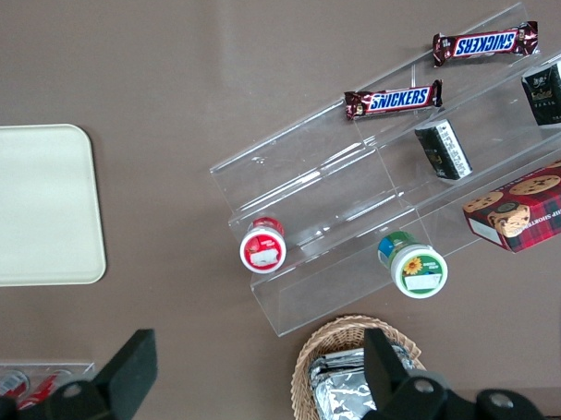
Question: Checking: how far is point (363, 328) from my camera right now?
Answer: Around 61 cm.

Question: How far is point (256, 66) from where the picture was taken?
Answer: Around 53 cm.

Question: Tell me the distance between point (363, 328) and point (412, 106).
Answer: Around 36 cm.

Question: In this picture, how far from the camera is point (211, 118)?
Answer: Around 55 cm.

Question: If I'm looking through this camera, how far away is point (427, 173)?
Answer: Around 55 cm.

